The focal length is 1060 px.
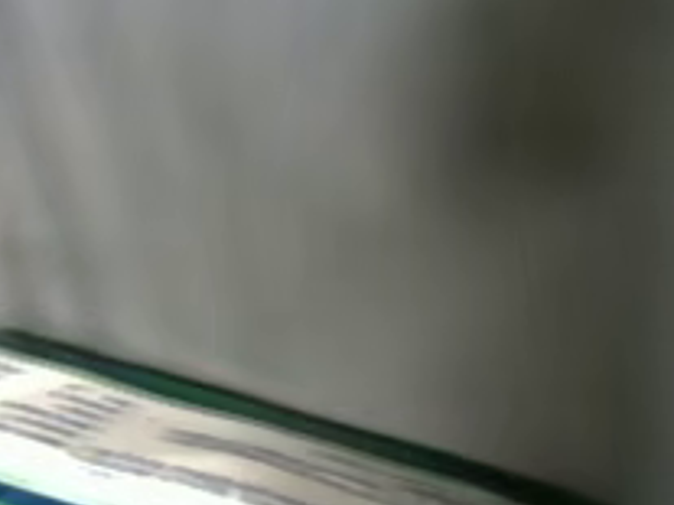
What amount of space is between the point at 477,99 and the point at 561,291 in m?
0.017

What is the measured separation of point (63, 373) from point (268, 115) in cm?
3.7

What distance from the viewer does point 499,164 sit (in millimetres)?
84

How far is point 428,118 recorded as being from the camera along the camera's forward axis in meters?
0.086

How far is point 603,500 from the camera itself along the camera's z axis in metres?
0.089

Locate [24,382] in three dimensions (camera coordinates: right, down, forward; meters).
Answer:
(-0.030, 0.013, 0.111)

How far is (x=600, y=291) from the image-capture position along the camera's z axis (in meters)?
0.083

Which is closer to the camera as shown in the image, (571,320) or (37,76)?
(571,320)

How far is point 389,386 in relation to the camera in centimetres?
9.7

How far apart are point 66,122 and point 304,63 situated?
0.027m

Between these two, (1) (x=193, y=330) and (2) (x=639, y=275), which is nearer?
(2) (x=639, y=275)

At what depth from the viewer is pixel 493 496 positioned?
9.3 cm

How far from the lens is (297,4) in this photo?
89 millimetres

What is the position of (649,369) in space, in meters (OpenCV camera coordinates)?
(0.025, 0.009, 0.083)

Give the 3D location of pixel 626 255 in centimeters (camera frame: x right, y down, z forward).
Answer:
(2.3, 0.0, 8.0)

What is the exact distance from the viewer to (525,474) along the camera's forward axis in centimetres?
9.2

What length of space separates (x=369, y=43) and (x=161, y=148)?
24 millimetres

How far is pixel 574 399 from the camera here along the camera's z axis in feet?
0.286

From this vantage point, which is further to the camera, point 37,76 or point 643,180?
point 37,76
